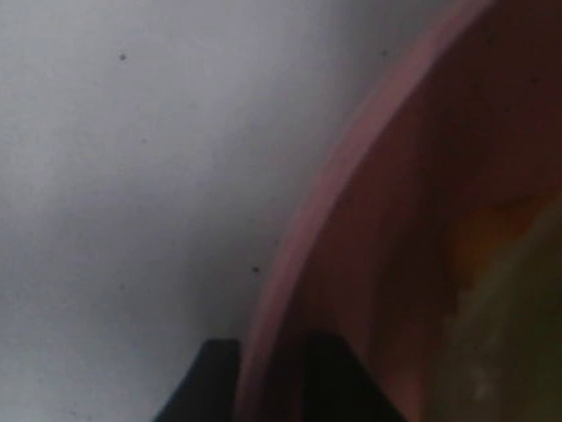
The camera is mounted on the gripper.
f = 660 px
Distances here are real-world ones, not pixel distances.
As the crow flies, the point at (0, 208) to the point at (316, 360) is six centimetres.
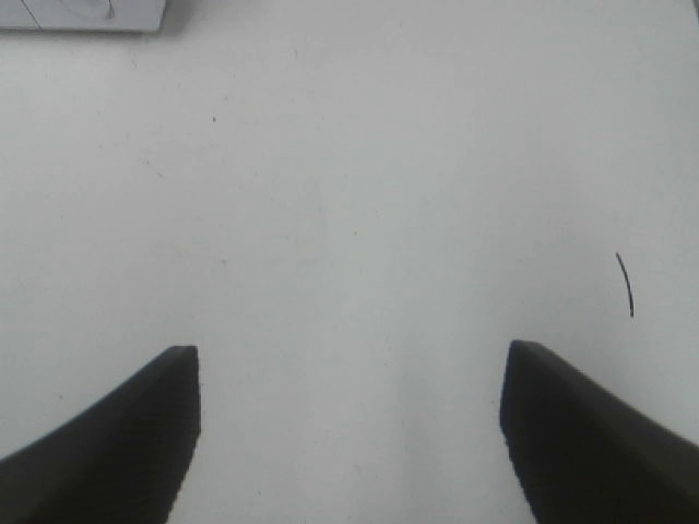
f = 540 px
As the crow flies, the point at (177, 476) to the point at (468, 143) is thirty-three centimetres.
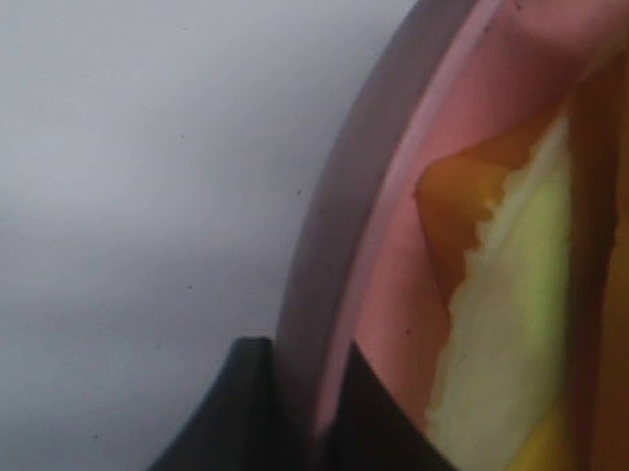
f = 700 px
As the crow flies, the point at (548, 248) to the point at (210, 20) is fifteen centimetres.
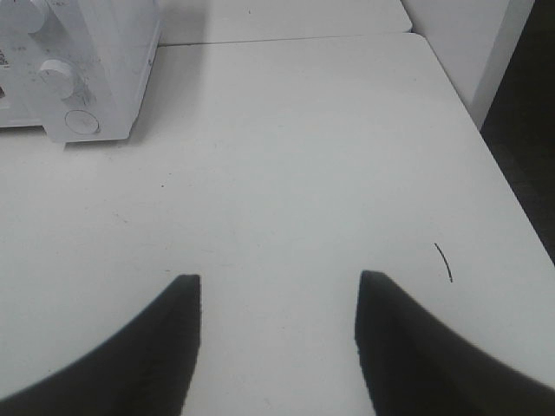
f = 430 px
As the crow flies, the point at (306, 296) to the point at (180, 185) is twenty centimetres.
